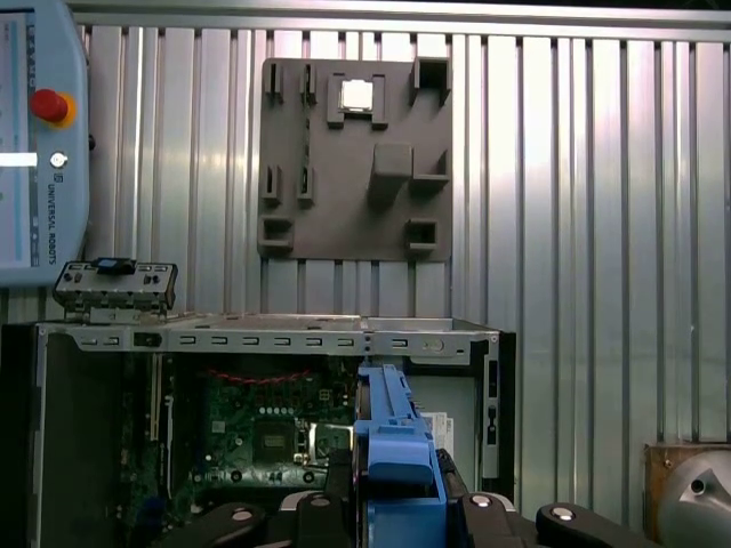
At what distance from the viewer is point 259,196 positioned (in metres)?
0.479

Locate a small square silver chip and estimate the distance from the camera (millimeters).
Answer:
(356, 96), 474 millimeters

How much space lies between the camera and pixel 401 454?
0.119 m

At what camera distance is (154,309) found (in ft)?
1.177

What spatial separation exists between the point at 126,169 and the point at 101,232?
0.239 feet

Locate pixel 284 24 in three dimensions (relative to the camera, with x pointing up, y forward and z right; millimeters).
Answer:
(281, 495, -89)

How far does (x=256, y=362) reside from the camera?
32.6 centimetres

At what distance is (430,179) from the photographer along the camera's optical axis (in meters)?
0.449

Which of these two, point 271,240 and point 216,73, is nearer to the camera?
point 271,240

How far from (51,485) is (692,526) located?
58.0 cm

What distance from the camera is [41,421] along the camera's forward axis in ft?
1.030

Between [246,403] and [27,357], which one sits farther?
[246,403]

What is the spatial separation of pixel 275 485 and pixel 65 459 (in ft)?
0.646

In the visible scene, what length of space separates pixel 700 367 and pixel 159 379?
0.582 metres

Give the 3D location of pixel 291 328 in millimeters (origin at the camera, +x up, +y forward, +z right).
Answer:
(-36, 333, -54)

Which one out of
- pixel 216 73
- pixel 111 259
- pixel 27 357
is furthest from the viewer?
pixel 216 73

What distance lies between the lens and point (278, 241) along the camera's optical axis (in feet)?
1.453

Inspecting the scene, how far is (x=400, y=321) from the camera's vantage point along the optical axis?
0.479 metres
